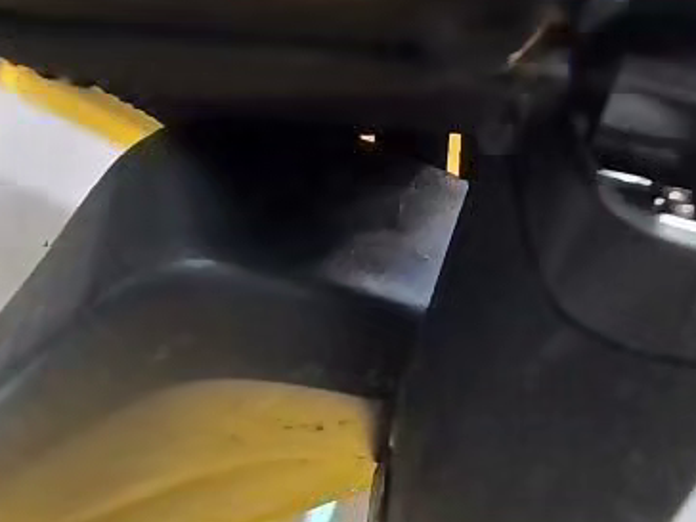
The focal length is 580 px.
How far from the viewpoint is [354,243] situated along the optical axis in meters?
0.090

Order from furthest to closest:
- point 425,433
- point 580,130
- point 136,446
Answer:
1. point 136,446
2. point 425,433
3. point 580,130

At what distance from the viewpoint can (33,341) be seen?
10.3 centimetres

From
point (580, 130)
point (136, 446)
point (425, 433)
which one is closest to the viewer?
point (580, 130)

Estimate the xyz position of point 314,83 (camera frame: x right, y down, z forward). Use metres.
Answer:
(-0.004, -0.019, 0.063)

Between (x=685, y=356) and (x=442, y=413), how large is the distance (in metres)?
0.030

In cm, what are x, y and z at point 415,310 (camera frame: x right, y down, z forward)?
(1.0, 0.8, 8.6)

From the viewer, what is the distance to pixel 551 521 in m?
0.081

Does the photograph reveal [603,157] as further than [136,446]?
No

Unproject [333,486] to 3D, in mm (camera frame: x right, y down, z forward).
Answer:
(-3, 44, 116)

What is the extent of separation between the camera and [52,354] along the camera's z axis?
98 millimetres

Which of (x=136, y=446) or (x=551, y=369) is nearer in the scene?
(x=551, y=369)

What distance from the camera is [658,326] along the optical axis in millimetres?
61

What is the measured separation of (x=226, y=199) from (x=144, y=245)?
14mm

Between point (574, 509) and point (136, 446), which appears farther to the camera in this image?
point (136, 446)

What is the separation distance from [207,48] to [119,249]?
43 millimetres

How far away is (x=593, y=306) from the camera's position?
6.1 cm

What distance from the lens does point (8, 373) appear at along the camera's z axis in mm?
107

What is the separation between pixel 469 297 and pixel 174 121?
53 millimetres

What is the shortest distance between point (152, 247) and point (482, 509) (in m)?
0.061

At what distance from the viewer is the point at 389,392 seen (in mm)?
91

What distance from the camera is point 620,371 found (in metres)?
0.066
